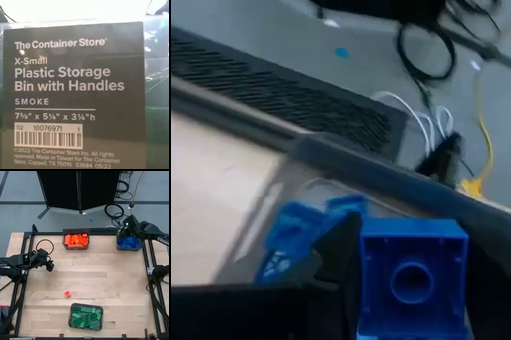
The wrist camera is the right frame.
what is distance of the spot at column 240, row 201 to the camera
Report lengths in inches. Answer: Maybe 10.8 inches.
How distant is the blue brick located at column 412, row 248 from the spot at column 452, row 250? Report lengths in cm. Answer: ~1.1 centimetres
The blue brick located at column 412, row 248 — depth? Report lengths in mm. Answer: It's roughly 83 millimetres from the lens.
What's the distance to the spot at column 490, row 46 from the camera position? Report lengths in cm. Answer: Maybe 145.9 centimetres.
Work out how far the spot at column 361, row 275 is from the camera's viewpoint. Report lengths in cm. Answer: The spot at column 361, row 275 sits about 6.4 centimetres away.
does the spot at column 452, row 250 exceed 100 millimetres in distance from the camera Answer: Nope.
